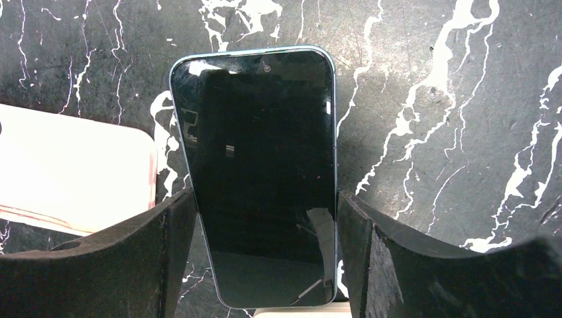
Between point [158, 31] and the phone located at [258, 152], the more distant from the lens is point [158, 31].
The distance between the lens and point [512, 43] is 0.13 m.
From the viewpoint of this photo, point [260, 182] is 0.14 m away.
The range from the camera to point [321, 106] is 0.12 m.
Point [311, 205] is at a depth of 0.14 m.
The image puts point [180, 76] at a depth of 0.12 m.
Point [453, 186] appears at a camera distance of 0.15 m.
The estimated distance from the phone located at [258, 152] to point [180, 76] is 0.05 m.
